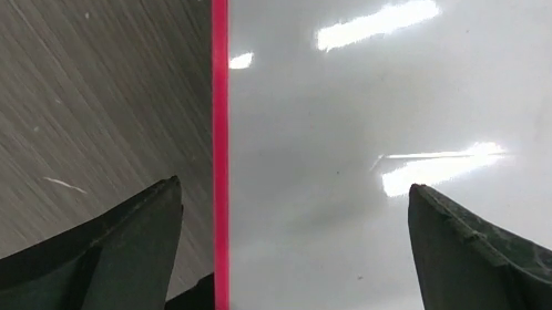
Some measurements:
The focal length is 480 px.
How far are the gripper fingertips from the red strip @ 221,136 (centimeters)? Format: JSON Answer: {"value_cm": 4.2}
